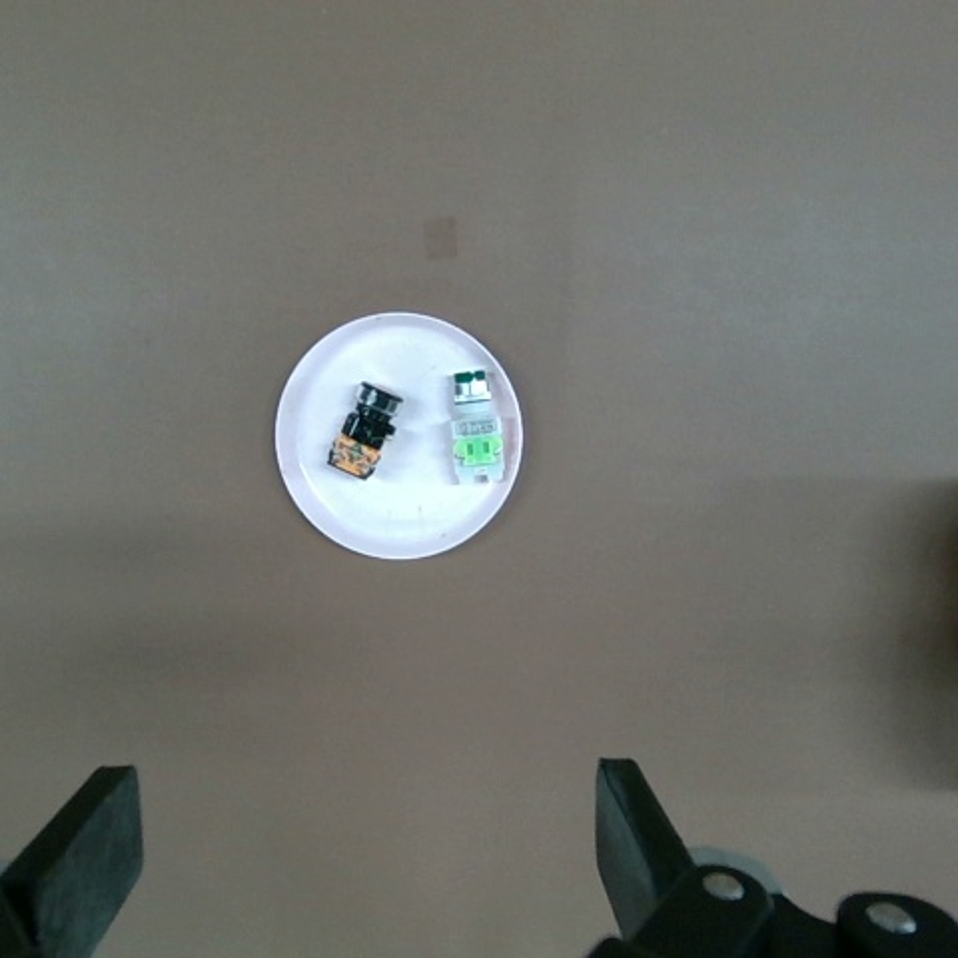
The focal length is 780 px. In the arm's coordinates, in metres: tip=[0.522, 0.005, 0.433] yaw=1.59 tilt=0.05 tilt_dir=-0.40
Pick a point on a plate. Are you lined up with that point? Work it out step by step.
Plate: at (400, 513)
Where the gripper would land: (420, 491)
Offset right in the picture ≈ -0.015 m
Offset up in the picture ≈ -0.018 m
Picture right, in the arm's axes = (cos(yaw), sin(yaw)) = (cos(1.59), sin(1.59)) = (-0.019, 1.000)
Picture up, in the arm's axes = (-sin(yaw), cos(yaw)) = (-1.000, -0.019)
Move = offset right × picture right + offset up × picture up = -0.015 × (-0.019, 1.000) + (-0.018) × (-1.000, -0.019) = (0.018, -0.015) m
New position = tip + move = (0.522, 0.005) + (0.018, -0.015) = (0.540, -0.010) m
Length of the move = √(0.018² + (-0.015)²) = 0.023 m
Lined up (within 0.02 m)? 0.023 ≥ 0.02, so no
